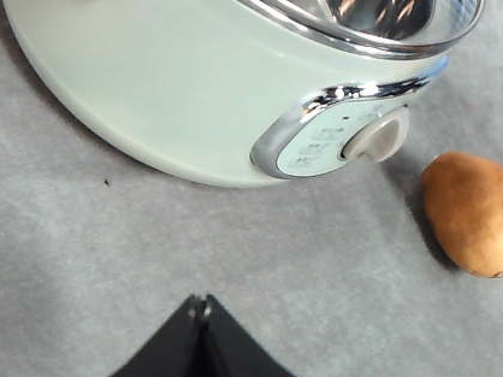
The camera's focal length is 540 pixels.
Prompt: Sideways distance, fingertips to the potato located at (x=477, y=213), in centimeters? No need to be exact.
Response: 19 centimeters to the right

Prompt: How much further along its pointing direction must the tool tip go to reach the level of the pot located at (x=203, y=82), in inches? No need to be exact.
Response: 5 inches

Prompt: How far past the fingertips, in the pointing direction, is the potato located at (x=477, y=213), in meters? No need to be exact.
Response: 0.23 meters

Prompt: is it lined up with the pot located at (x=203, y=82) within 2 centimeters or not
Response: no

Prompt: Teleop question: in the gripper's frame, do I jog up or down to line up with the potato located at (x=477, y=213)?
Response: down

